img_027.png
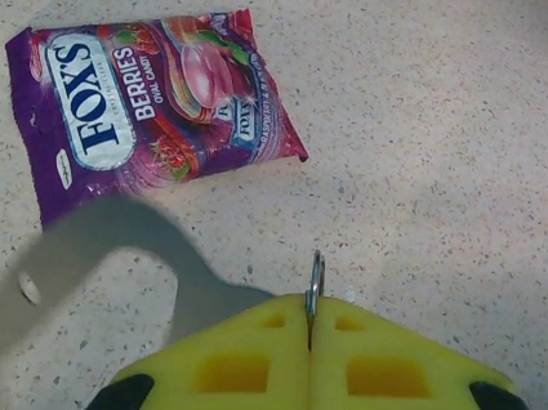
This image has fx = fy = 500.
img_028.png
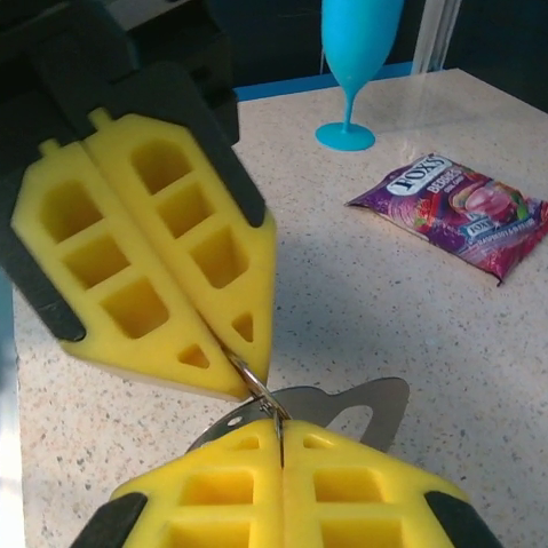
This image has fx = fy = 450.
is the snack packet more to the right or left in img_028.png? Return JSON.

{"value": "right"}

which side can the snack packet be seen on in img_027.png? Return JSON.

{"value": "left"}

